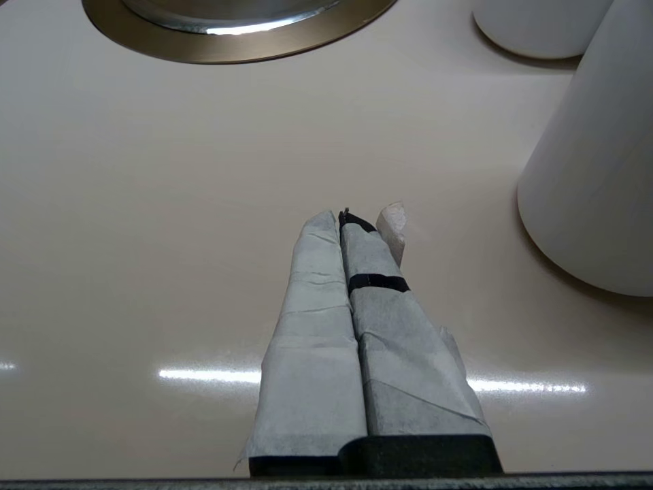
Who is nearer to the camera, the canister seen at column 633, row 171 or the spot at column 353, row 75?
the canister seen at column 633, row 171
How far do you reckon the canister seen at column 633, row 171 is from the spot at column 203, row 154?
188mm
Which one is farther, camera-wise: the spot at column 220, row 222 or the spot at column 539, row 86?
the spot at column 539, row 86
What depth would a depth sensor at the camera report for the spot at column 471, row 141?
231mm
How far away does the spot at column 167, row 98 sit from the point where this was shot?
255mm
